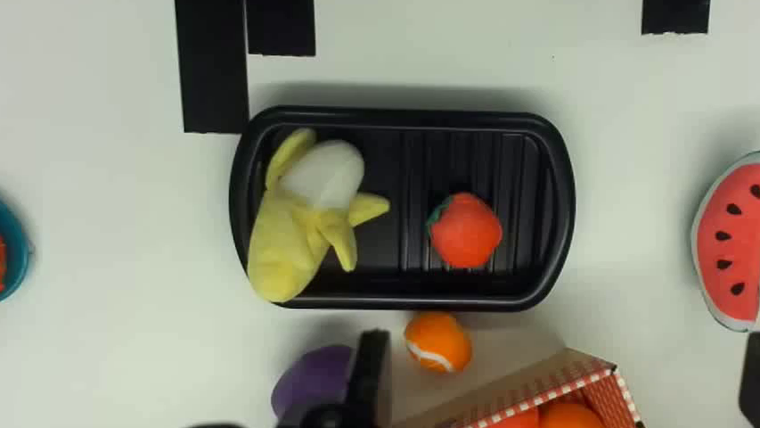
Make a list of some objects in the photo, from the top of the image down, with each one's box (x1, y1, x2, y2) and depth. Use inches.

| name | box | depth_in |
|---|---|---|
| black tray | [229, 106, 575, 311] | 19.7 |
| yellow banana plush | [247, 128, 389, 302] | 18.2 |
| orange fruit toy | [427, 193, 503, 268] | 18.6 |
| orange toy ball | [405, 313, 472, 373] | 19.5 |

